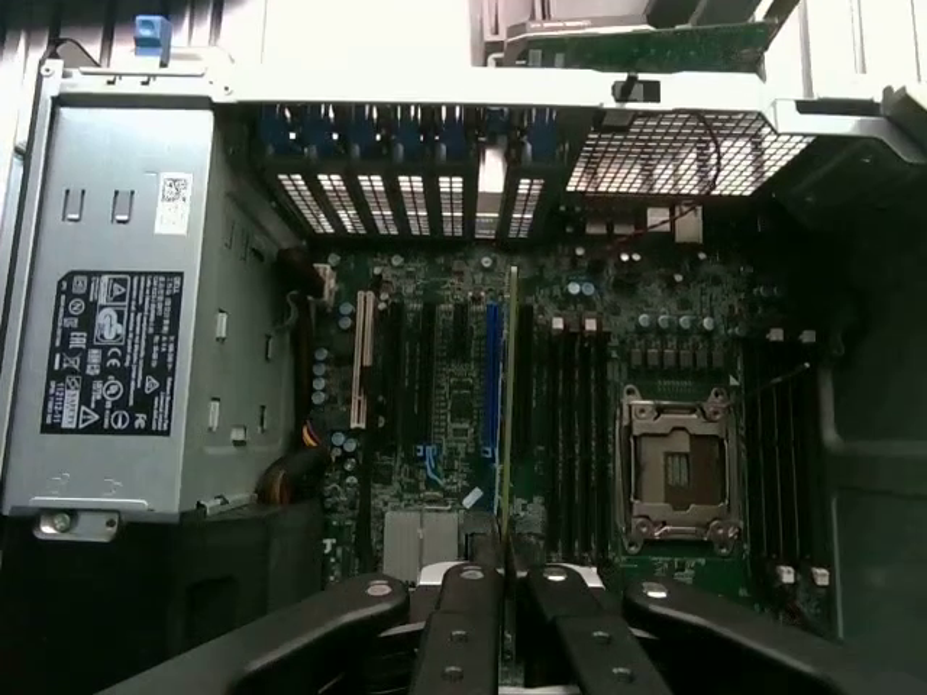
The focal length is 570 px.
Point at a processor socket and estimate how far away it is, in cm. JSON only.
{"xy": [677, 478], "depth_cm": 35.0}
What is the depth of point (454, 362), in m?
0.36
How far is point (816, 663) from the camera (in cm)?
7.8
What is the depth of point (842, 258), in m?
0.34
